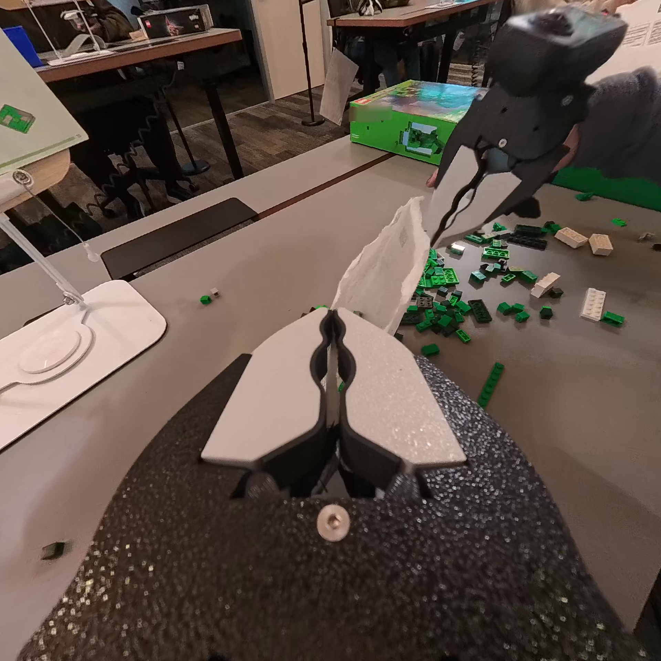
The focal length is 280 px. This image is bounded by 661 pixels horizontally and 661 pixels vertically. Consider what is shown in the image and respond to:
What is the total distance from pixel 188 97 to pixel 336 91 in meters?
1.879

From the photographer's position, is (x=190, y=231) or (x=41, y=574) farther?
(x=190, y=231)

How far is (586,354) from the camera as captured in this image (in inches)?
11.05

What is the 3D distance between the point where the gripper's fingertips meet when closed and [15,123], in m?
0.357

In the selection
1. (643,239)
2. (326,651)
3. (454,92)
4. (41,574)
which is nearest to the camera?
(326,651)

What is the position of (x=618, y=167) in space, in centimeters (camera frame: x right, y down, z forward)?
(27.1, -15.3, 26.0)

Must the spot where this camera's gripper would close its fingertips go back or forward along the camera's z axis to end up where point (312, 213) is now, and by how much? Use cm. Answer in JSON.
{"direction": "forward", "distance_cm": 34.8}

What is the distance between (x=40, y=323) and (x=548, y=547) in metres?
0.529

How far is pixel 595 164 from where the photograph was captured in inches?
10.36

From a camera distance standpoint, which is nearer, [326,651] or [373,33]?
[326,651]

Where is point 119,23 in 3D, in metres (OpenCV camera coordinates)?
(-1.072, -1.561, 1.412)

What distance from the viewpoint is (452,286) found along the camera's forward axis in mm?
354

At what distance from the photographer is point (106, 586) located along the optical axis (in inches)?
1.76

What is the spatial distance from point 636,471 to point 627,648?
271 mm

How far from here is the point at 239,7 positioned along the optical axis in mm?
2870

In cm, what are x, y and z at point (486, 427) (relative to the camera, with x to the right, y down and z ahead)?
(4.0, 2.5, 7.1)

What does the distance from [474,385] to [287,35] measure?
15.300 feet

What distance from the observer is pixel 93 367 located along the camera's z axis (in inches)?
12.47

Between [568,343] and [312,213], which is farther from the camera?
[312,213]

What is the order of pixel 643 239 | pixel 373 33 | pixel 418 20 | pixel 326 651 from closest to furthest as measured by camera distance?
pixel 326 651
pixel 643 239
pixel 418 20
pixel 373 33

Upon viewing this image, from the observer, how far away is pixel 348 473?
233 millimetres

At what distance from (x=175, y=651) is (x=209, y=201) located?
24.70 inches

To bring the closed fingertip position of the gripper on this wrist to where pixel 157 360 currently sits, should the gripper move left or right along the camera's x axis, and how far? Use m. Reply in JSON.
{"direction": "left", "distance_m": 0.201}

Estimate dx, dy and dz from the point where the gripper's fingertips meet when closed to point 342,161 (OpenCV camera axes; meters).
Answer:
(0.026, -0.365, 0.470)

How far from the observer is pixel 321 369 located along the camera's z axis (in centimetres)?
10.1

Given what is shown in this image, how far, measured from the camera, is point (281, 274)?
1.301 ft

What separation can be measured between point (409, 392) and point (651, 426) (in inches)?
11.77
